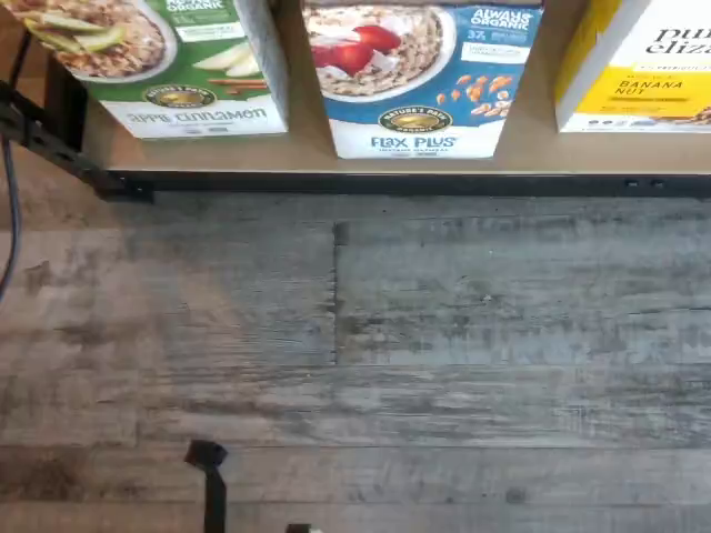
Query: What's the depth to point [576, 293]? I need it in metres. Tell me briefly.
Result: Looking through the camera, point [576, 293] is about 0.594 m away.
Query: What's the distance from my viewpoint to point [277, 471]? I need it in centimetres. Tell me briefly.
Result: The estimated depth of point [277, 471] from the camera is 59.1 cm.
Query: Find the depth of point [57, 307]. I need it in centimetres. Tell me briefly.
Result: Point [57, 307] sits 62.4 cm from the camera.
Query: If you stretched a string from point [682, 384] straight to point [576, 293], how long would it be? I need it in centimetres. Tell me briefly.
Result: Between point [682, 384] and point [576, 293], the distance is 11.6 cm.
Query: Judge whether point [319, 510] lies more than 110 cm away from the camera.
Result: no
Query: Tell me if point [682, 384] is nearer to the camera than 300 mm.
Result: no
